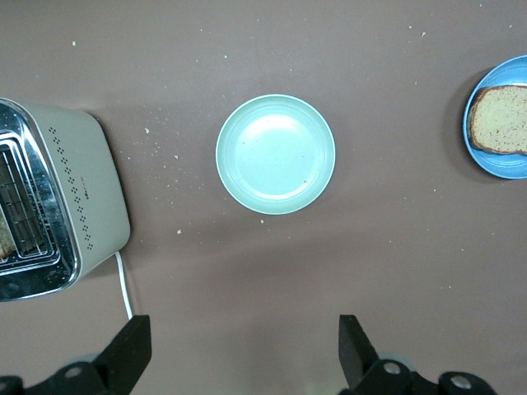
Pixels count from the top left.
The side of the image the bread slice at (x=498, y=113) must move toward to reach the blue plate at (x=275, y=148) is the left.
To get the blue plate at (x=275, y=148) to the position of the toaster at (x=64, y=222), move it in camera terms 0.265 metres to the left, 0.116 metres down and 0.153 metres back.
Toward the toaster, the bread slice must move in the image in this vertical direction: down.
